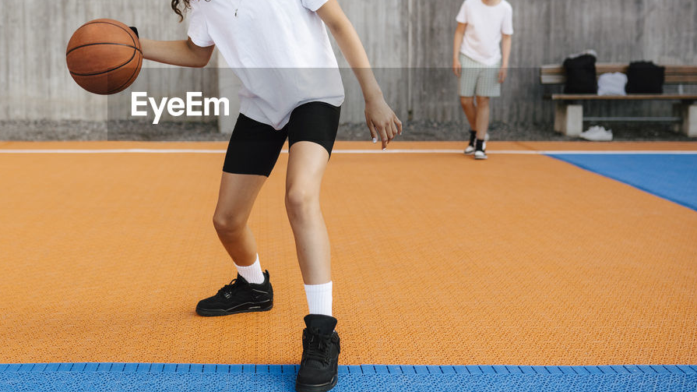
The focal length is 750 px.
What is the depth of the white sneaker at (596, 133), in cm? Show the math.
Edges: (579, 135), (613, 135)
Actual size across the view ≈ 37.9 cm
Size in pixels = 613 - 579 = 34 px
Depth = focal length × actual size / size in pixels = 750 × 37.9 / 34 = 836.0 cm
